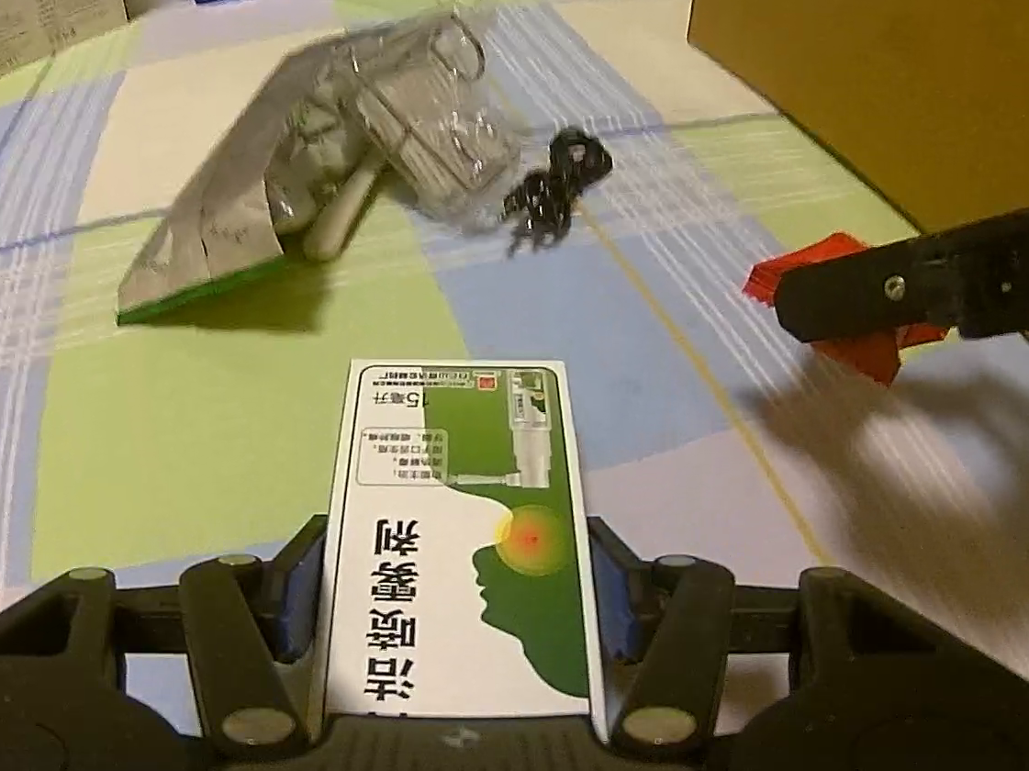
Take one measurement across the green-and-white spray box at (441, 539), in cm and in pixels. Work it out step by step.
Real size: about 5.2 cm
Endpoints: (326, 545), (586, 532)
Apparent size = sqrt((586 - 326)^2 + (545 - 532)^2) = 260 px
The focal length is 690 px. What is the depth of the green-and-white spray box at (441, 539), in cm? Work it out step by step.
Distance from the camera = focal length * real size / apparent size = 690 * 5.2 / 260 = 13.8 cm
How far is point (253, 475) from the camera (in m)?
0.190
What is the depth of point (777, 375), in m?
0.215
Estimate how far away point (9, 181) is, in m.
0.298
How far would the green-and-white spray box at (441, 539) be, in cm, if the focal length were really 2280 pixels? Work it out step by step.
Distance from the camera = focal length * real size / apparent size = 2280 * 5.2 / 260 = 45.6 cm
